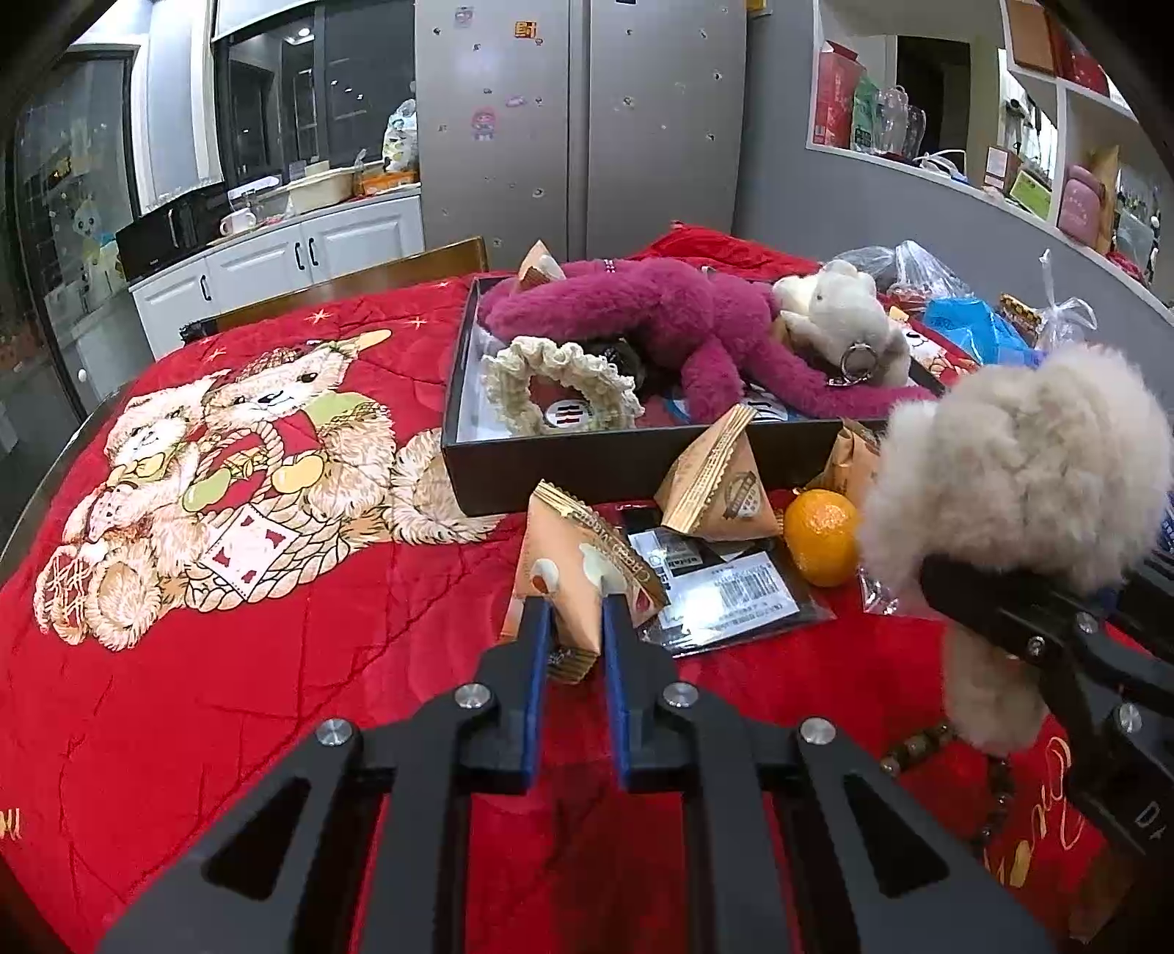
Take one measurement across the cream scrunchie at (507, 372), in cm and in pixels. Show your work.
Physical span ≈ 6.1 cm
Edge pixels: (485, 388), (631, 378)
Apparent span = √((631 − 485)² + (388 − 378)²) = 146 px
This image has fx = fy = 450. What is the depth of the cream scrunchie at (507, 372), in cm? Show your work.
Distance = focal length × physical span / apparent span = 450 × 6.1 / 146 = 18.8 cm
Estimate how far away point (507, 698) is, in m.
0.080
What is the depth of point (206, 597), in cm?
14.7
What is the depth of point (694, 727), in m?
0.068
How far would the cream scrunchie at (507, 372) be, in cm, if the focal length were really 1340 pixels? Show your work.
Distance = focal length × physical span / apparent span = 1340 × 6.1 / 146 = 56.0 cm
